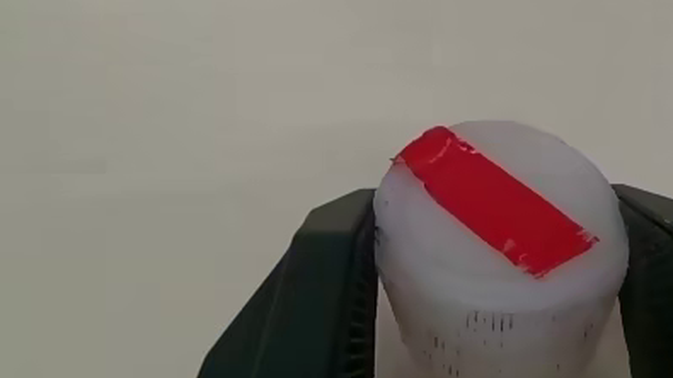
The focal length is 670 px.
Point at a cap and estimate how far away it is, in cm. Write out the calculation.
Position in the image: (500, 247)
Edge pixels: (377, 257), (627, 257)
Size in the image = 627 - 377 = 250 px
Actual size ≈ 3.1 cm
Depth = focal length × actual size / size in the image = 670 × 3.1 / 250 = 8.3 cm
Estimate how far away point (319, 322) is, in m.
0.07
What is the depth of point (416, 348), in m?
0.09
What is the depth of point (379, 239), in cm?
8.7
